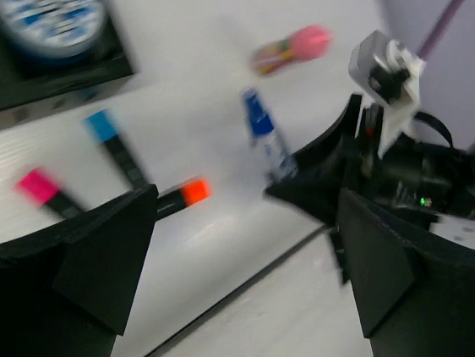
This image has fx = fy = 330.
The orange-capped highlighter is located 29.6 centimeters from the end effector's fingertips.
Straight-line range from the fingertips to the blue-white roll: 19.5 centimeters.
